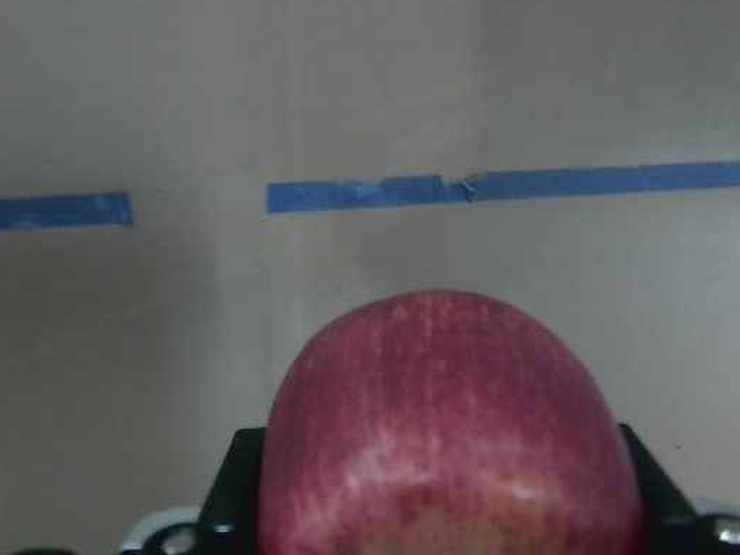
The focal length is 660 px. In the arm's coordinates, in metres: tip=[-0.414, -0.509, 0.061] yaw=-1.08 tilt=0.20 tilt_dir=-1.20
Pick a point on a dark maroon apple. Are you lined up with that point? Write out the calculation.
Dark maroon apple: pixel (439, 426)
Where the gripper would land: (429, 451)
Gap right in the image ≈ -0.002 m
Gap up in the image ≈ 0.016 m
Image right, in the arm's axes = (cos(yaw), sin(yaw)) = (cos(-1.08), sin(-1.08)) = (0.471, -0.882)
Image up, in the arm's axes = (-sin(yaw), cos(yaw)) = (0.882, 0.471)
Move = gap right · image right + gap up · image up = -0.002 · (0.471, -0.882) + 0.016 · (0.882, 0.471) = (0.013, 0.009) m
New position = tip + move = (-0.414, -0.509) + (0.013, 0.009) = (-0.401, -0.500) m
Length of the move = √(0.013² + 0.009²) = 0.016 m
Lined up (within 0.02 m)? 0.016 < 0.02, so yes
